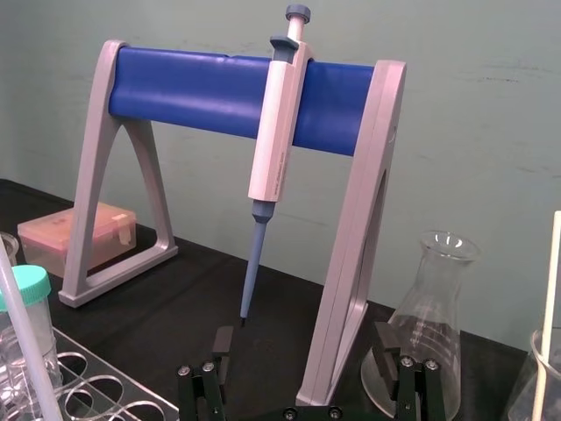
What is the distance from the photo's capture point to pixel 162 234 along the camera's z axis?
1.594ft

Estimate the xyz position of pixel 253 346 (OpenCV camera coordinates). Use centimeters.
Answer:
(-3.0, 13.2, 34.7)

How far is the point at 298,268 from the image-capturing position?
2.576 feet

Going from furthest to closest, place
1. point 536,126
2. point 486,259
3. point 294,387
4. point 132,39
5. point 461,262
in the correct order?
point 132,39
point 486,259
point 536,126
point 294,387
point 461,262

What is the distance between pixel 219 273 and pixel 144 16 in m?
0.666

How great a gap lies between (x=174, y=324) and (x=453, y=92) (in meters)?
0.528

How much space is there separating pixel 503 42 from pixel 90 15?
36.18 inches

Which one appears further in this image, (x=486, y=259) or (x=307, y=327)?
(x=486, y=259)

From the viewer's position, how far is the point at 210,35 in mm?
722

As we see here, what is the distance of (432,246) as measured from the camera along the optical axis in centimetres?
25.7

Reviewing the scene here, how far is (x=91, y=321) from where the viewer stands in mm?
361

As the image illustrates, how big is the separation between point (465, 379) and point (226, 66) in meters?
0.363

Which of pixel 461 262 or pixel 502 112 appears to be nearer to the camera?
pixel 461 262

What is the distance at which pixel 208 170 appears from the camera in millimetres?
821

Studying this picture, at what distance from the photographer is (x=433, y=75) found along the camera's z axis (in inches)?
21.91

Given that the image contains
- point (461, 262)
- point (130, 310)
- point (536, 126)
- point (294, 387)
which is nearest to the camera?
point (461, 262)

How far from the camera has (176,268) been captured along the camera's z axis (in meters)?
0.469

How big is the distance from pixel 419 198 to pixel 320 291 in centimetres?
29.2

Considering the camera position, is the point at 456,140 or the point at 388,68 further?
the point at 456,140

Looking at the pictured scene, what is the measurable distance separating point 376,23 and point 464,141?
0.805 ft

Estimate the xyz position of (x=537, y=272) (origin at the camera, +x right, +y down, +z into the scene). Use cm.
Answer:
(41.8, 9.3, 56.3)

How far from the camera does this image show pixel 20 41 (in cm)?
101.6

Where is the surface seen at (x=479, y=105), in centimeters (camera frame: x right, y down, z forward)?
(30.4, -17.2, 53.3)
